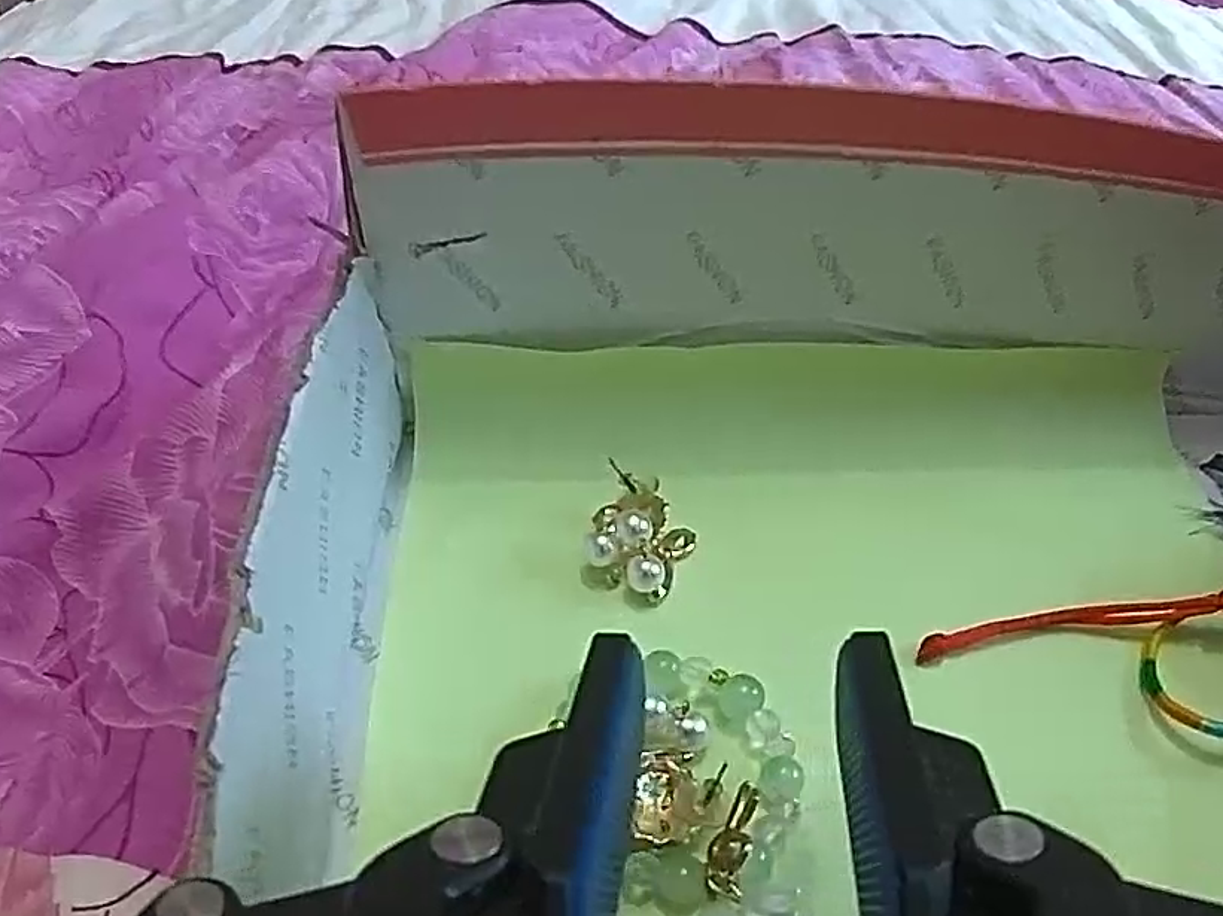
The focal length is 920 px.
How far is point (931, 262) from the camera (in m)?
0.196
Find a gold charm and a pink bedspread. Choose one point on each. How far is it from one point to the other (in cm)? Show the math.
Gold charm: pixel (635, 544), depth ≈ 18.0 cm
Pink bedspread: pixel (5, 242), depth ≈ 24.2 cm
Offset across the image ≈ 25.3 cm
Depth offset = 24.2 − 18.0 = 6.2 cm
Total distance = √(offset across the image² + depth offset²) = √(25.3² + 6.2²) = 26.0 cm
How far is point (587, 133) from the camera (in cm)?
16.2
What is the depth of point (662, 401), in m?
0.204
